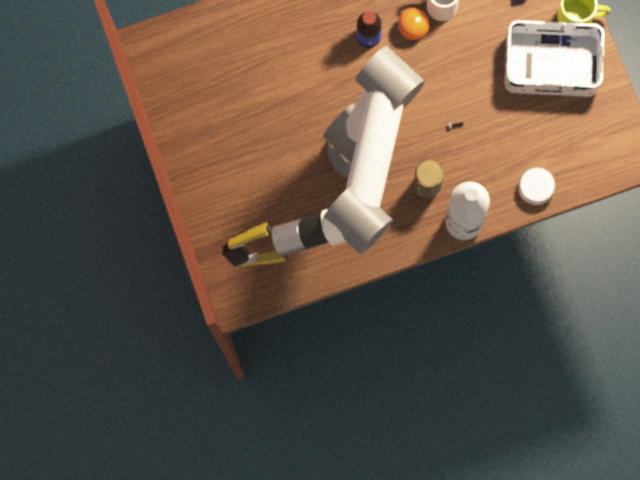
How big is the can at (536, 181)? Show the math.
Actual size ≈ 8.8 cm
Endpoints: (536, 167), (536, 204)
Size in pixels = 204 - 167 = 37 px
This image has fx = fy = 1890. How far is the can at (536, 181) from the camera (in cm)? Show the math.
Distance from the camera = focal length * actual size / size in pixels = 1890 * 8.8 / 37 = 449.5 cm
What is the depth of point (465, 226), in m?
4.289
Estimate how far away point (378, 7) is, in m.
4.557
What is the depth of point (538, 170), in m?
4.439
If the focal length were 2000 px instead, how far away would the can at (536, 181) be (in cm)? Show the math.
Distance from the camera = focal length * actual size / size in pixels = 2000 * 8.8 / 37 = 475.7 cm
